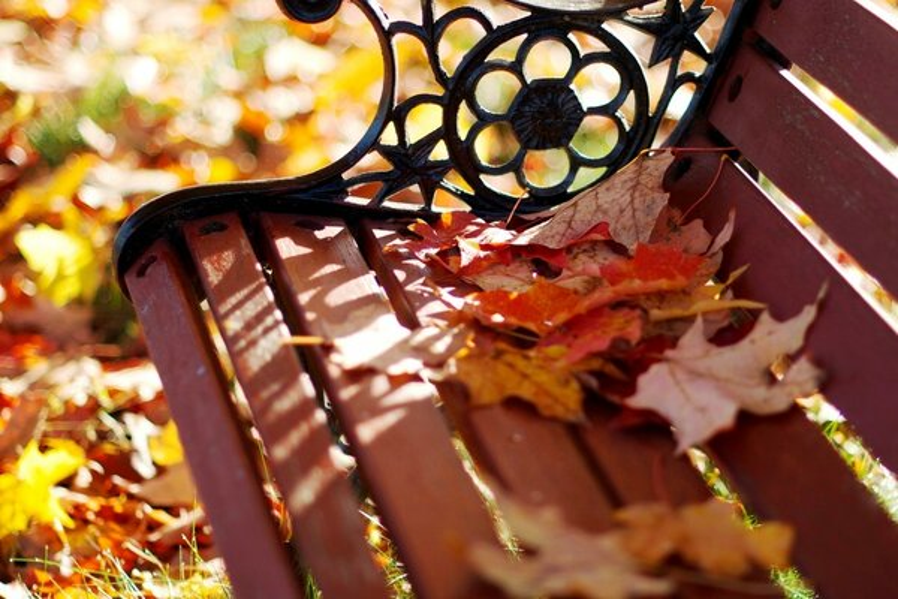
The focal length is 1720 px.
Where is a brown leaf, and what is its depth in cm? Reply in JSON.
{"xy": [726, 378], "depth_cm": 109.3}
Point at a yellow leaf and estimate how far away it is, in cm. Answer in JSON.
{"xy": [523, 381], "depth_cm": 110.4}
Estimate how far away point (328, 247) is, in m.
1.29
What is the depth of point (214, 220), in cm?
129.7
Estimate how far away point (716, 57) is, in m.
1.37
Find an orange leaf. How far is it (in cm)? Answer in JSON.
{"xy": [704, 538], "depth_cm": 95.9}
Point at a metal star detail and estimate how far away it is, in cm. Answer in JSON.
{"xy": [412, 168], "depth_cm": 136.6}
